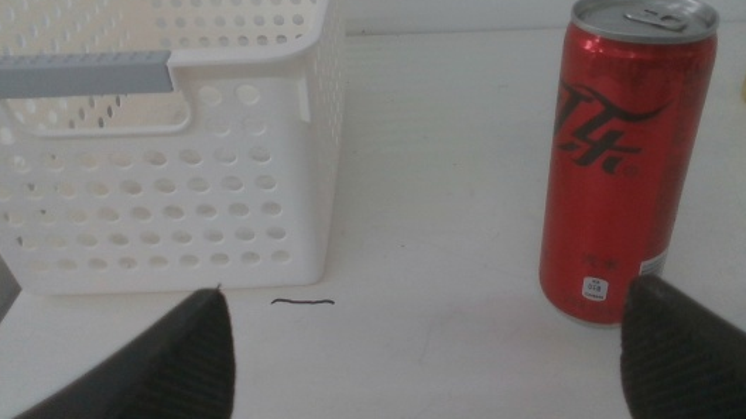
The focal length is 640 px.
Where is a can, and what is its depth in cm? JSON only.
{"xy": [628, 172], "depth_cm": 24.8}
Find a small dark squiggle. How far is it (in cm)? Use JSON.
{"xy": [303, 302], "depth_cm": 32.3}
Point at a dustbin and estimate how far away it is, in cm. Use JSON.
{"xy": [153, 179], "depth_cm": 27.3}
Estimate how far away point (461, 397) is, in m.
0.28
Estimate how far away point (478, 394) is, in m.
0.28
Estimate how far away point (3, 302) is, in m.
0.33
